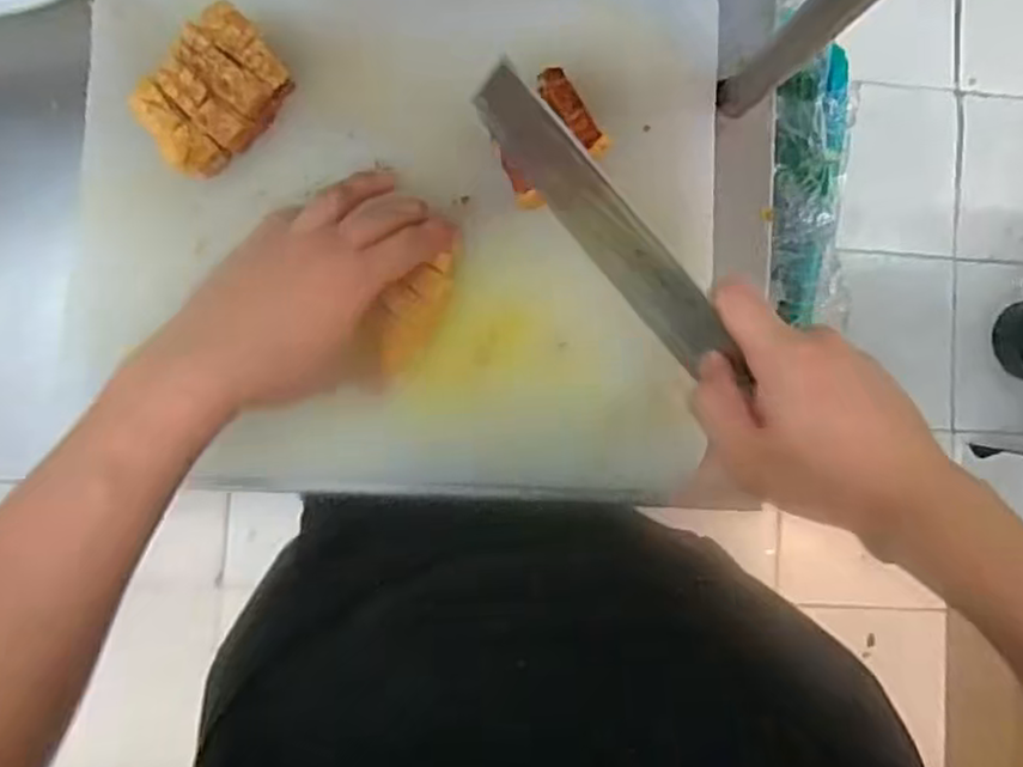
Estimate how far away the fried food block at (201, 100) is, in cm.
49.7
